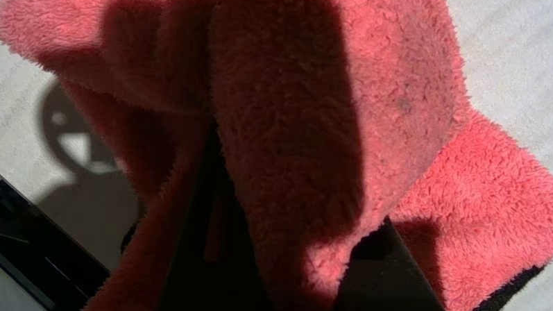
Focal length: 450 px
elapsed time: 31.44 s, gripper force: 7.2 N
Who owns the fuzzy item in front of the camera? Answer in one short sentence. I can't tell from the photo who owns it.
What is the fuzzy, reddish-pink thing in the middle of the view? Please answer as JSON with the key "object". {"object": "cloth"}
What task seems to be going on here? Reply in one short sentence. A gripper seems to be handling a fluffy cloth on a pale surface.
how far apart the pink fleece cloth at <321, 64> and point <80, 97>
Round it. 7 cm
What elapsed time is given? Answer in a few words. 31.44 s
